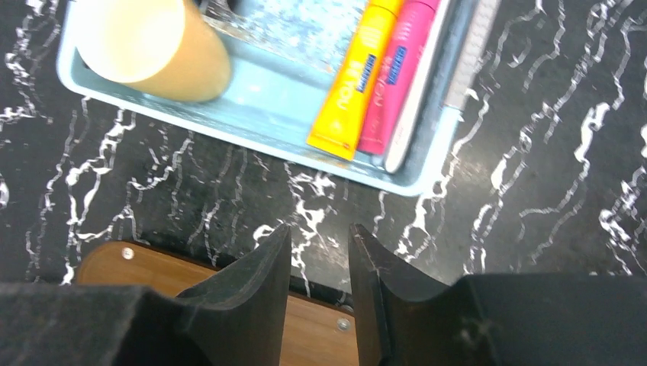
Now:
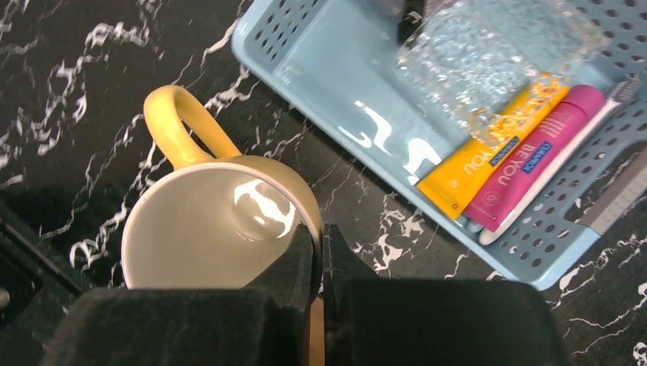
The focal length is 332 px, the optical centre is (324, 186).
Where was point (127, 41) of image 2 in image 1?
[19, 119]
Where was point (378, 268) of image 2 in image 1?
[308, 236]
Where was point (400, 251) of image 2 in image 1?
[322, 211]
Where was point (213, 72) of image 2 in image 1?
[96, 116]
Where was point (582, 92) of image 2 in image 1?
out of view
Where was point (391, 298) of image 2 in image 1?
on the gripper
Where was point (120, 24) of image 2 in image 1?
[8, 109]
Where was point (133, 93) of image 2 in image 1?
[40, 163]
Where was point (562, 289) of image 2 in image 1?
[499, 187]
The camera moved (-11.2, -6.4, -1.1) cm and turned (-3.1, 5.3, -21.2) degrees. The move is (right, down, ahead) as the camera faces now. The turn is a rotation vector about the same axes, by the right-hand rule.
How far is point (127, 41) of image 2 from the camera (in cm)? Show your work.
Match in image 1: (19, 119)
Lens distortion: small
With the camera's turn undone = (19, 119) rotated by (3.1, -5.3, 21.2) degrees = (5, -32)
Shift in x = 5 - 127 = -122 px
Pixels from centre = 5 - 324 = -319 px
Depth = (focal length · move right - pixels from centre · move ahead) / shift = (332 · (-11.2) - (-319) · (-1.1)) / (-122) = (-3718.4 - 350.9) / (-122) = -4069.3 / (-122) = 33.4 cm
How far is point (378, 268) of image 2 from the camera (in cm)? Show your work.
Match in image 1: (308, 236)
Lens distortion: small
With the camera's turn undone = (308, 236) rotated by (3.1, -5.3, 21.2) degrees = (264, 204)
Shift in x = 264 - 378 = -114 px
Pixels from centre = 264 - 324 = -60 px
Depth = (focal length · move right - pixels from centre · move ahead) / shift = (332 · (-11.2) - (-60) · (-1.1)) / (-114) = (-3718.4 - 66) / (-114) = -3784.4 / (-114) = 33.2 cm
